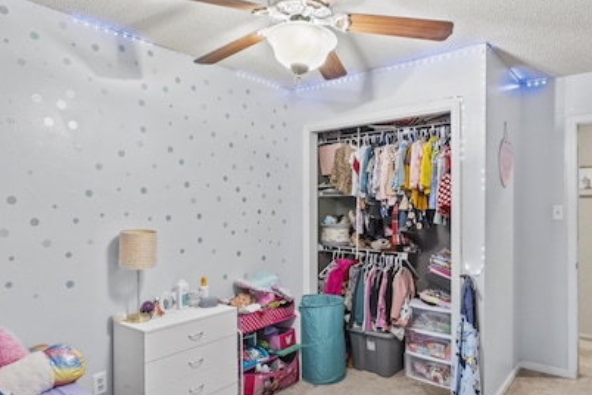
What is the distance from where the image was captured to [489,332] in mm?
2812

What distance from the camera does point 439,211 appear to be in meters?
3.10

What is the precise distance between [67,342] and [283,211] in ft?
6.02

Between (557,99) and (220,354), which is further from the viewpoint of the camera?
(557,99)

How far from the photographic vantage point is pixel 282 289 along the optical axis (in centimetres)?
338

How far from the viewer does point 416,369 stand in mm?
3306

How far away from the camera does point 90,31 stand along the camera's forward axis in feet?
8.45

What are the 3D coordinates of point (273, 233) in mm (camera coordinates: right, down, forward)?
(-180, 300, 3606)

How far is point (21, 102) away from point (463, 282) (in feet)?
8.94

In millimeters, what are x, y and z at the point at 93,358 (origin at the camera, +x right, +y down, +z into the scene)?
(-1143, 918, 2523)

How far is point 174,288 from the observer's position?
2901 millimetres

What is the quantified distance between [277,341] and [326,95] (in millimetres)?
1969

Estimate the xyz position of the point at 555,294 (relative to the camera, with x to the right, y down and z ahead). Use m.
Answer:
(2.10, 0.78, 3.43)

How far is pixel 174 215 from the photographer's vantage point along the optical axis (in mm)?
2933

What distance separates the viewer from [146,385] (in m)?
2.36

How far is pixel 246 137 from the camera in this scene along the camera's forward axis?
3410 mm

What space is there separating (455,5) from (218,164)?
6.02ft

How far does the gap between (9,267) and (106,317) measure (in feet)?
1.94

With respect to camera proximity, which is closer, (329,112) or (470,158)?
(470,158)

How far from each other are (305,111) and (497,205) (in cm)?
170
